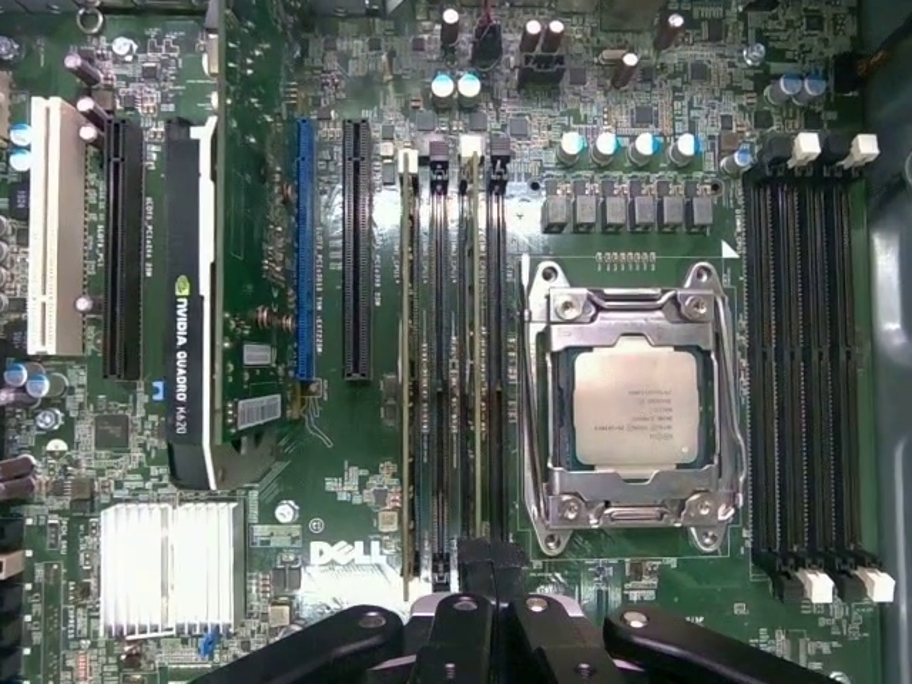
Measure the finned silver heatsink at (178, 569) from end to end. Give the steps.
Physical size: about 4.5 cm
Opposite edges: (100, 571), (242, 569)
Apparent size = sqrt((242 - 100)^2 + (571 - 569)^2) = 142 px
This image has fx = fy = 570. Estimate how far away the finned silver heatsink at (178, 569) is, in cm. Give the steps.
Distance from the camera = focal length * physical size / apparent size = 570 * 4.5 / 142 = 18.1 cm
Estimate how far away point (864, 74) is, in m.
0.20
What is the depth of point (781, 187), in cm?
20.0
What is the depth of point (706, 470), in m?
0.20
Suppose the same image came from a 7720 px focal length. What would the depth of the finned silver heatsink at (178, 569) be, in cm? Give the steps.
Distance from the camera = focal length * physical size / apparent size = 7720 * 4.5 / 142 = 244.6 cm
